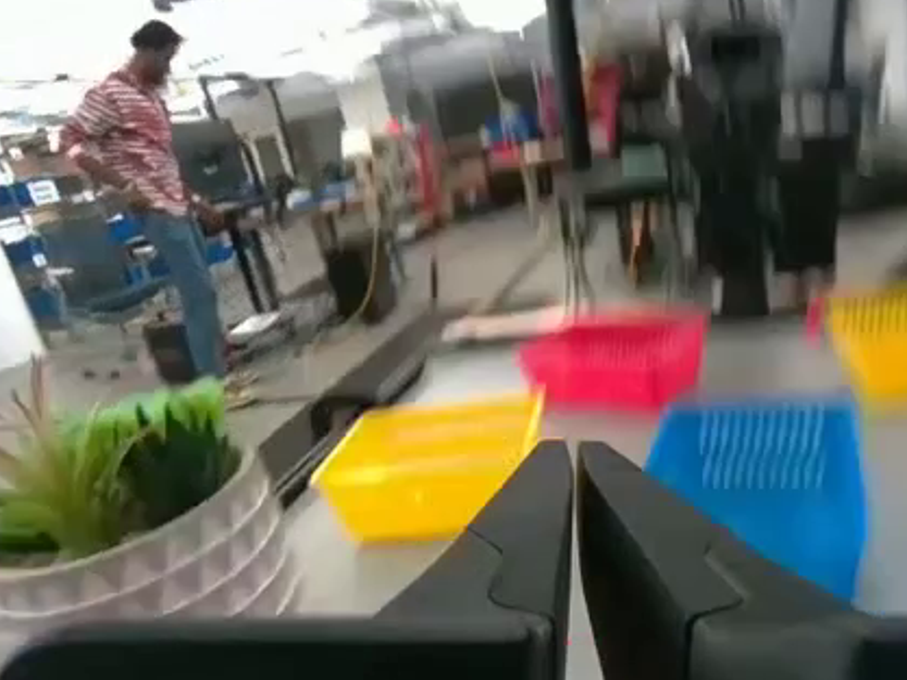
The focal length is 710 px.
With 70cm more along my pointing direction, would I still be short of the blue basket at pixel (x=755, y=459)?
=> No
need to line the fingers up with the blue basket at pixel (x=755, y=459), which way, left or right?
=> Right
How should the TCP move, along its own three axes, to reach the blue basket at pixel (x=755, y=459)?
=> Right: 14.8cm / down: 16.7cm / forward: 30.6cm
